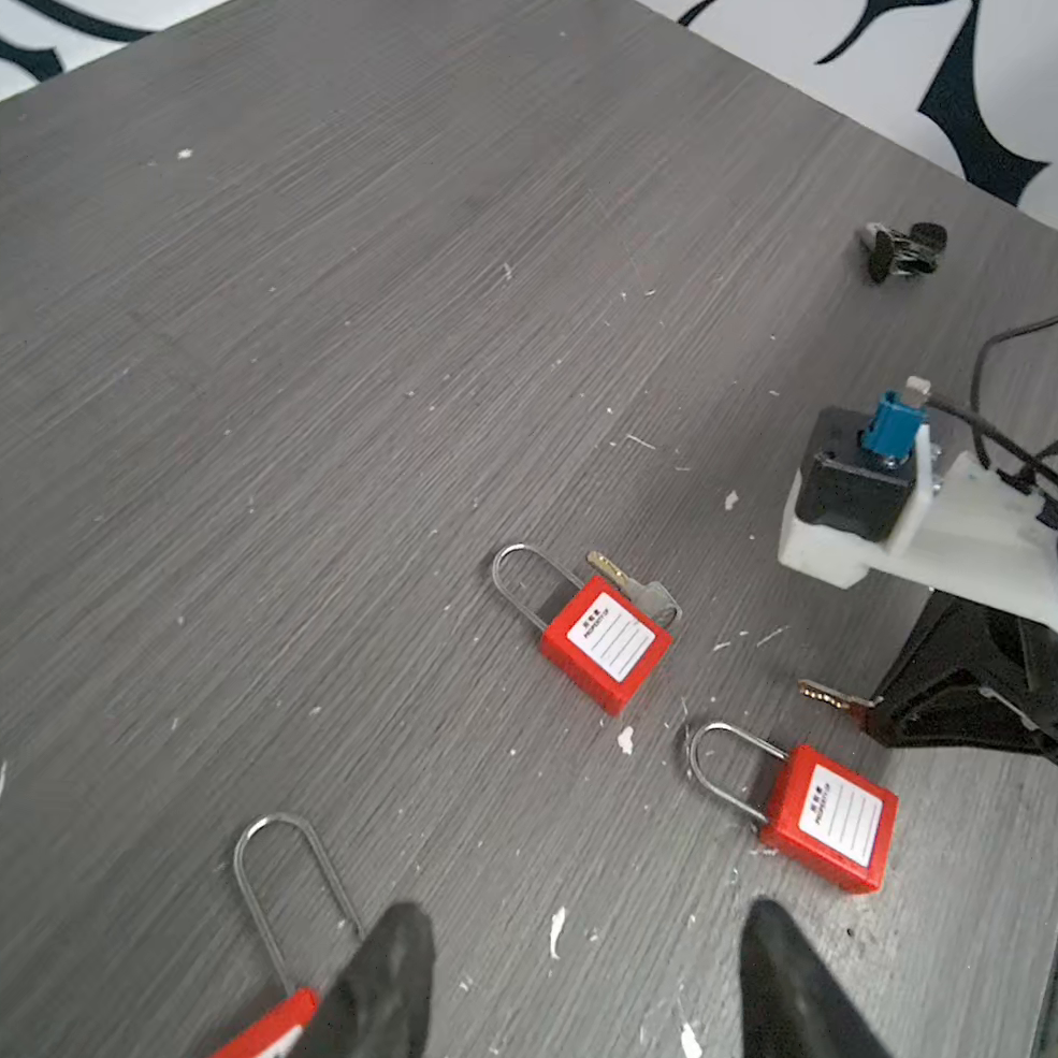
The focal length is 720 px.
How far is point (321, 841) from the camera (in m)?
0.278
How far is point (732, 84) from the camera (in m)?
0.586
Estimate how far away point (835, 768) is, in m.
0.304
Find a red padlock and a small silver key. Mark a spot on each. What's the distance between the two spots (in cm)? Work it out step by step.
Red padlock: at (604, 642), depth ≈ 31.4 cm
Small silver key: at (648, 594), depth ≈ 35.1 cm
Offset in the image plane ≈ 2.8 cm
Depth offset = 35.1 − 31.4 = 3.7 cm
Total distance = √(offset in the image plane² + depth offset²) = √(2.8² + 3.7²) = 4.6 cm
